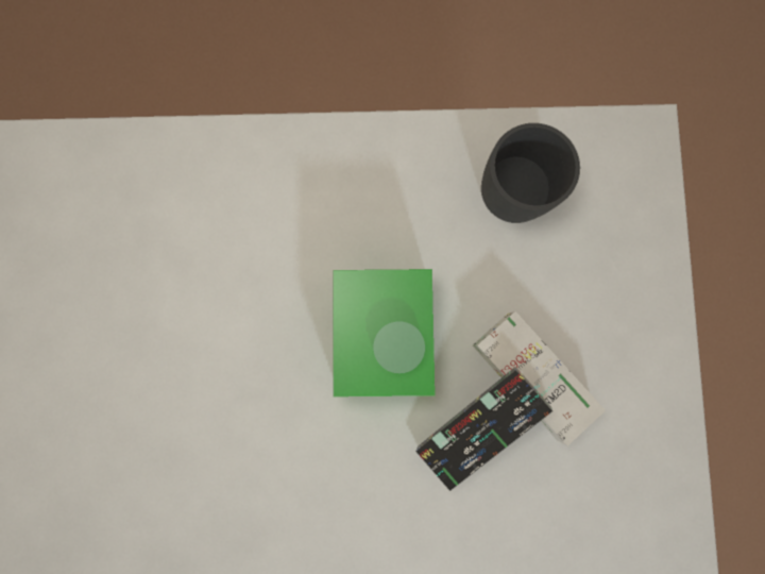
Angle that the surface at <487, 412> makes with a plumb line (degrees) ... 74
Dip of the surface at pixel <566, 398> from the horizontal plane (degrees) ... 0
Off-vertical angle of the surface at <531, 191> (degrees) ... 90
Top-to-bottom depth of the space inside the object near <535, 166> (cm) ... 7
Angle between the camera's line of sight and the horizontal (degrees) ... 84
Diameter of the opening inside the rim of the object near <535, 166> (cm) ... 7
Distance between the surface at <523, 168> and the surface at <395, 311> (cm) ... 21
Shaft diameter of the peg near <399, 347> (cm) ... 5
